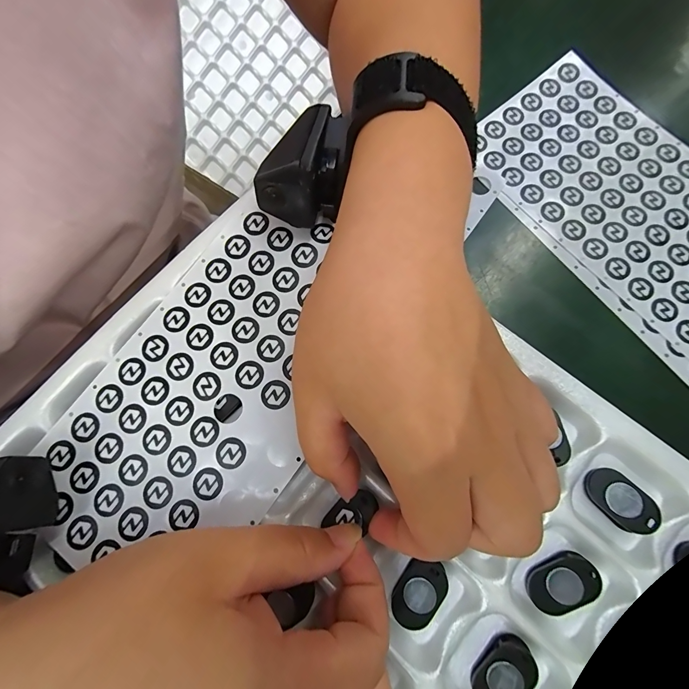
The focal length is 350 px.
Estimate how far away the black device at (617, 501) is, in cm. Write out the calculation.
Opposite edges: (586, 474), (656, 530)
Physical size ≈ 4.0 cm
Size in pixels = √((656 - 586)² + (530 - 474)²) = 90 px
Depth = focal length · physical size / size in pixels = 350 · 4.0 / 90 = 15.6 cm
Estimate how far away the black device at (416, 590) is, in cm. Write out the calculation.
Opposite edges: (440, 562), (401, 625)
Physical size ≈ 3.1 cm
Size in pixels = √((440 - 401)² + (625 - 562)²) = 74 px
Depth = focal length · physical size / size in pixels = 350 · 3.1 / 74 = 14.7 cm
